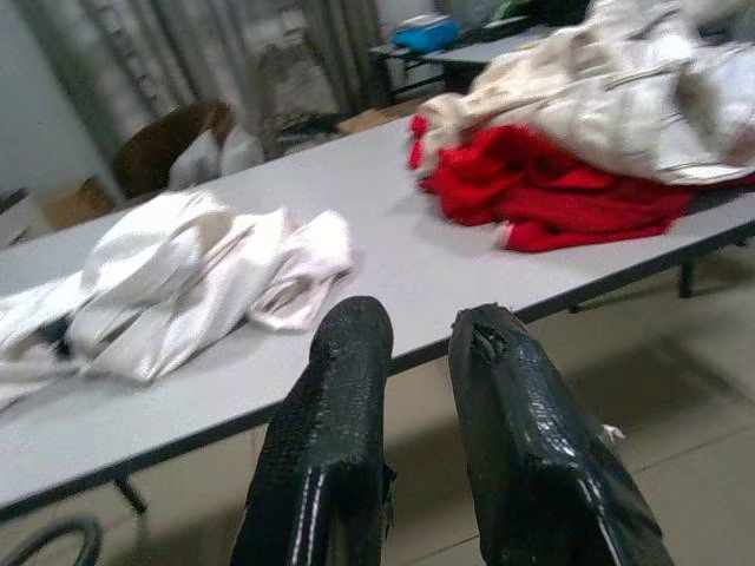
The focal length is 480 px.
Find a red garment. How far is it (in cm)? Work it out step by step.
Location: (555, 190)
Endpoints: (438, 159), (650, 236)
Apparent size = √((650 − 438)² + (236 − 159)²) = 226 px
Actual size ≈ 22.0 cm
Distance = focal length × actual size ÷ apparent size = 480 × 22.0 ÷ 226 = 46.7 cm
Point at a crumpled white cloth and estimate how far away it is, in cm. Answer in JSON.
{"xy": [177, 283], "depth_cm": 38.1}
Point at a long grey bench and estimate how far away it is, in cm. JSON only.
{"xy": [391, 261], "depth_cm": 44.0}
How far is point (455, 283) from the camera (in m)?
0.38
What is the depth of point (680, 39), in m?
0.45
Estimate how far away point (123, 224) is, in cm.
43.6
